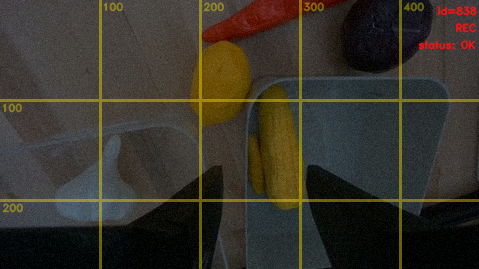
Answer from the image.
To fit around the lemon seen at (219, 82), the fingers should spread 0.046 m.
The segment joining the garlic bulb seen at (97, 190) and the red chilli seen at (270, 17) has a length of 0.191 m.
